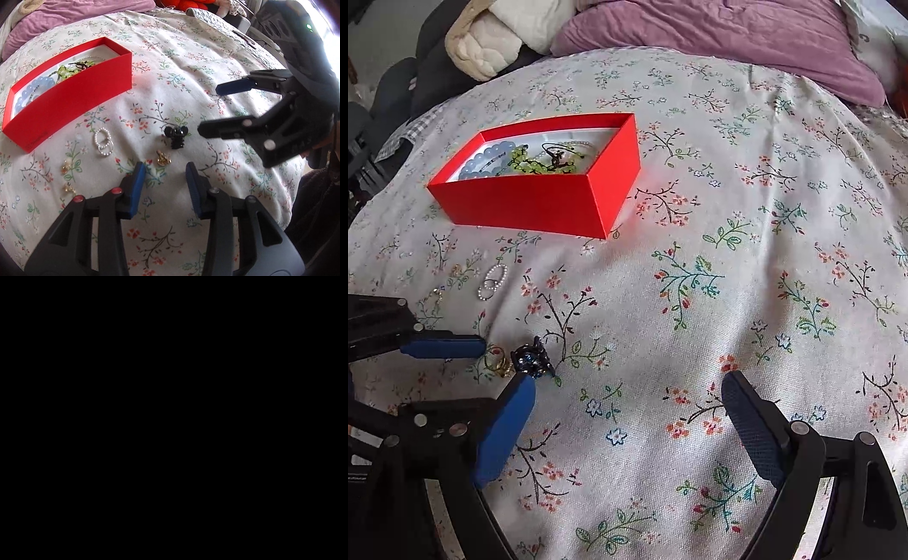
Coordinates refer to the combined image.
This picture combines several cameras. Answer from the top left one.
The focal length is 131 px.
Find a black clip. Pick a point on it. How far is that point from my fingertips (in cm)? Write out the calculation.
Where the fingertips would meet: at (164, 167), depth ≈ 13.1 cm
Black clip: at (176, 137), depth ≈ 13.0 cm
Forward = object depth - fingertip depth = 13.0 - 13.1 = -0.1 cm
Right of the fingertips ≈ 1.2 cm
Down from the fingertips ≈ -3.1 cm
Total distance = √(forward² + right² + down²) = √((-0.1)² + 1.2² + (-3.1)²) = 3.3 cm
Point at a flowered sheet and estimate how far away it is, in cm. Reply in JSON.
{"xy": [191, 64], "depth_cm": 23.8}
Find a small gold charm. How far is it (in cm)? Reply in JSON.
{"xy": [162, 159], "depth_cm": 12.7}
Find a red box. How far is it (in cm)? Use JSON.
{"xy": [70, 100], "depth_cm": 11.1}
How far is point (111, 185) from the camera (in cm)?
10.7
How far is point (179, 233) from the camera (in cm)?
9.0
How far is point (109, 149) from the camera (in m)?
0.123
